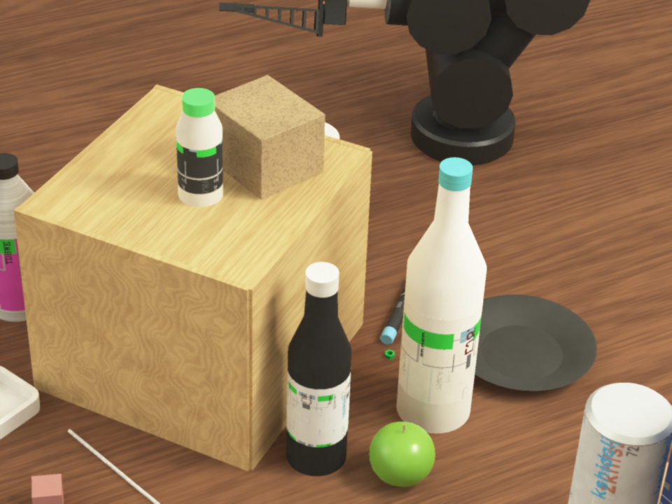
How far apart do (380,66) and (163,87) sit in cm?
55.4

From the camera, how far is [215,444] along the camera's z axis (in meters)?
1.539

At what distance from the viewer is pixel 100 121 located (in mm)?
2023

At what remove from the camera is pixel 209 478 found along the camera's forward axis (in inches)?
60.20

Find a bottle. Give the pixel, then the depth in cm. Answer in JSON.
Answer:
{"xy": [199, 150], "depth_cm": 145.7}

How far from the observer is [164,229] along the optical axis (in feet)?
4.811

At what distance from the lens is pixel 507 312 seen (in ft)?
5.664

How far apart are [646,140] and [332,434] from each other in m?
0.733

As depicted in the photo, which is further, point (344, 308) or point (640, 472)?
point (344, 308)

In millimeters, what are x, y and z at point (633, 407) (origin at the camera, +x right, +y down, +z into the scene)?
(218, 114, 1151)

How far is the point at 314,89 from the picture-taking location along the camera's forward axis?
2101mm

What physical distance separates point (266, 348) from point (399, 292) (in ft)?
1.064

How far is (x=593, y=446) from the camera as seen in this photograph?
1147mm

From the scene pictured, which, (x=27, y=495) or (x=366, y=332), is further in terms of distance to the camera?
(x=366, y=332)

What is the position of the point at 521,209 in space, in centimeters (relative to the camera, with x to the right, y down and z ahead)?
(22.4, -5.1, 189.9)

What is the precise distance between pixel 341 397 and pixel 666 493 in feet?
1.347

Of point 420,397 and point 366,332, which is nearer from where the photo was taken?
point 420,397

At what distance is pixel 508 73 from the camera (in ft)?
6.262
